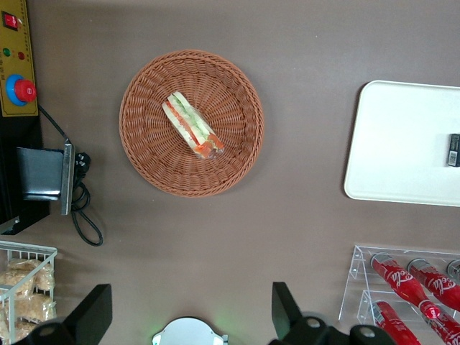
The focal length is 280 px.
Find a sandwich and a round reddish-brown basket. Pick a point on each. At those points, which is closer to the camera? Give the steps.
Sandwich: at (192, 126), depth ~ 51.3 cm
Round reddish-brown basket: at (144, 144), depth ~ 60.1 cm
Depths: 51.3 < 60.1
Closer: sandwich
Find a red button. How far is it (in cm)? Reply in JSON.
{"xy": [22, 90], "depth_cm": 52.4}
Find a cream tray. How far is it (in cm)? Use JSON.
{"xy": [402, 144], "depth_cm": 62.5}
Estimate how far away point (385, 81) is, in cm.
58.9
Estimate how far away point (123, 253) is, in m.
0.693
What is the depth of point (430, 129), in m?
0.617
